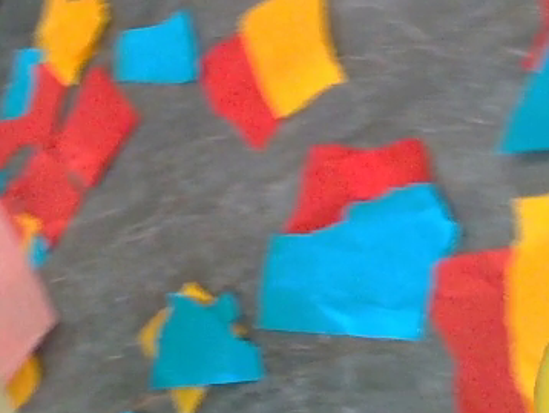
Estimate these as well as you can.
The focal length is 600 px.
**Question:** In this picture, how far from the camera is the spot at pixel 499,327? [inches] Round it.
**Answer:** around 9in

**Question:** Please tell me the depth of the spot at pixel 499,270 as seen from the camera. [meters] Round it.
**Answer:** around 0.23m

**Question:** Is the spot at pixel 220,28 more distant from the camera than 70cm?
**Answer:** no

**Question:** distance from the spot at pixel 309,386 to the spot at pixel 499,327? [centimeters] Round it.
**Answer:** around 9cm

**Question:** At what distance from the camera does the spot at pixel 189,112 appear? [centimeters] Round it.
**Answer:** around 33cm

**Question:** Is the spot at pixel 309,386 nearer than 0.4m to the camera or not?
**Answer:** yes

